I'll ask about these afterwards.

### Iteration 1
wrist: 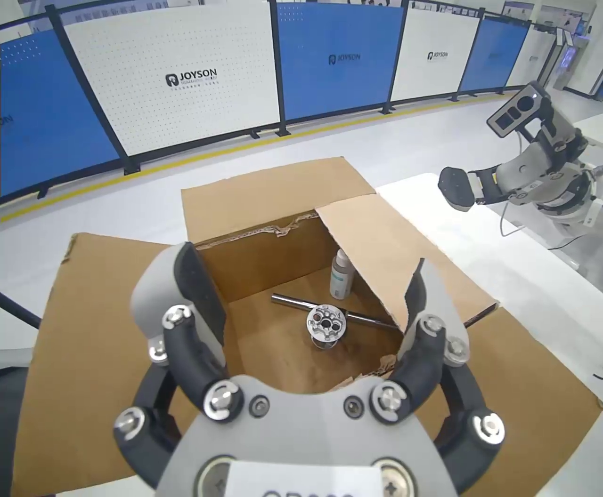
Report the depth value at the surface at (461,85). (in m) 3.04
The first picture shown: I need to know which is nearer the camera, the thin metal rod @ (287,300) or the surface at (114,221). thin metal rod @ (287,300)
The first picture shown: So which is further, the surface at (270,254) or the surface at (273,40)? surface at (273,40)

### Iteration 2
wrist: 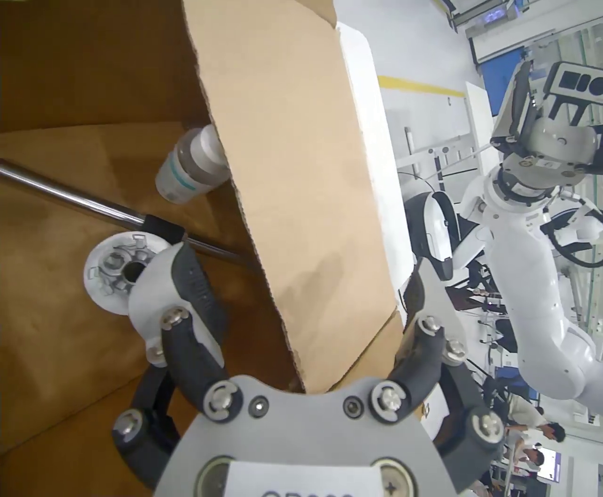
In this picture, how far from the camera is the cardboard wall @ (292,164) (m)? 0.13
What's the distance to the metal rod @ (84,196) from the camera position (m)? 0.17

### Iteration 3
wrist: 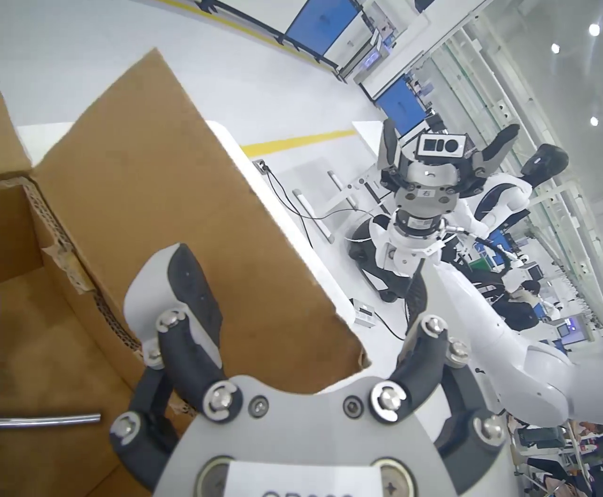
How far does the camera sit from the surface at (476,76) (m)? 4.62
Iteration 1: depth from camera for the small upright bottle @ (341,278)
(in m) 0.37
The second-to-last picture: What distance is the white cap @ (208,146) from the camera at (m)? 0.14

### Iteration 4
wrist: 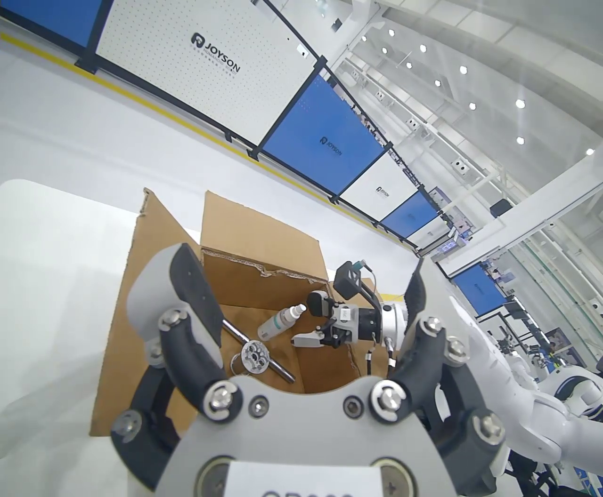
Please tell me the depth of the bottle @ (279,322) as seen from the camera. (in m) 0.46
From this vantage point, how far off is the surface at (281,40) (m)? 1.76
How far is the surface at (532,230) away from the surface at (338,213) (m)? 4.22

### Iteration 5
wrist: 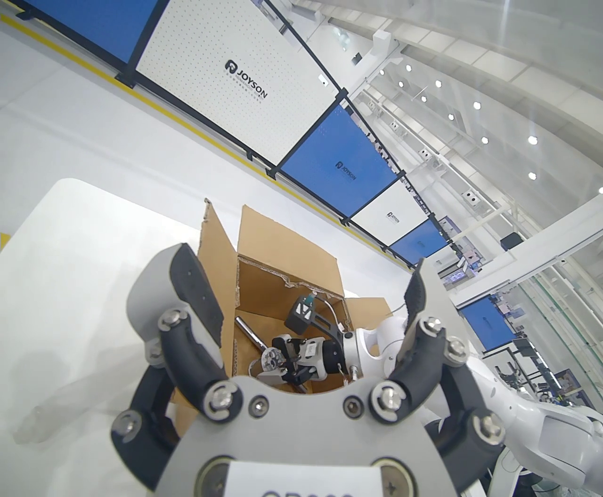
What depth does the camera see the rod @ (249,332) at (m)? 0.48
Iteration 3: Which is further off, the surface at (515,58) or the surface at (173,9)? surface at (515,58)
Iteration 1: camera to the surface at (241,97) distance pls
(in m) 2.02

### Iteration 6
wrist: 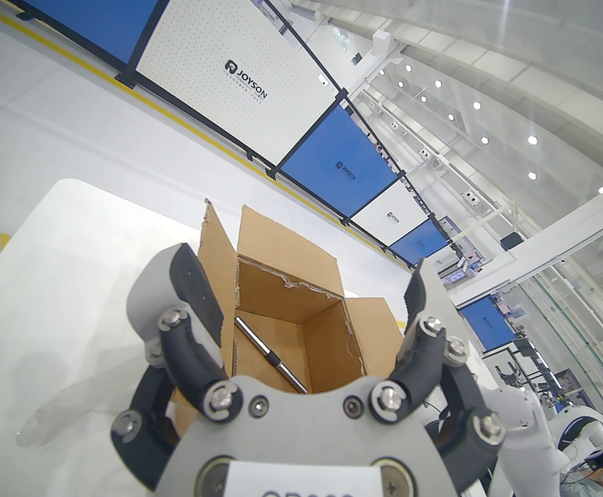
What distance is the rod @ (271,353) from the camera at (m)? 0.49
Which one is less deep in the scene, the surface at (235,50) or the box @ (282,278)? box @ (282,278)
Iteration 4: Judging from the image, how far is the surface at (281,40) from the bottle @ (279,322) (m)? 2.28
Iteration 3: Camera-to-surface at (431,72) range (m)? 4.86
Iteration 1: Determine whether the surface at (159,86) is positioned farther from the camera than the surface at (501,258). Yes
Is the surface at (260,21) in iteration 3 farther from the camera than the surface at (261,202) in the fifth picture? Yes
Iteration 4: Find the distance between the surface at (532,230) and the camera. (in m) 4.30
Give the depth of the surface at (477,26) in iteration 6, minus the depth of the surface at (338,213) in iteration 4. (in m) 0.64
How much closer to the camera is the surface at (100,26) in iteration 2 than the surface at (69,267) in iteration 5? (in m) 0.23
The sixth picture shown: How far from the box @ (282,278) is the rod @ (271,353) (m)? 0.18
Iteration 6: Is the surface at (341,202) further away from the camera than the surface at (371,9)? No
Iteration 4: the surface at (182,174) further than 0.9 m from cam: Yes
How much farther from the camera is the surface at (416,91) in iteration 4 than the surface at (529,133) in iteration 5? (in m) 1.15
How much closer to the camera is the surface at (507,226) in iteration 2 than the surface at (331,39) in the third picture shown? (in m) 3.25
